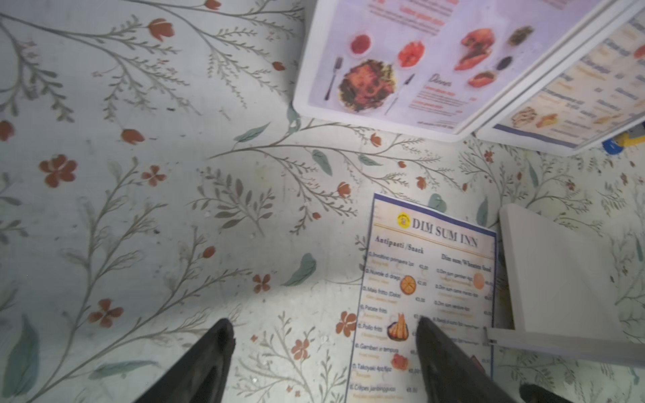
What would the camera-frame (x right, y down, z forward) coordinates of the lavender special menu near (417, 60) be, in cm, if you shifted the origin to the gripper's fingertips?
5.8, -13.1, 4.3
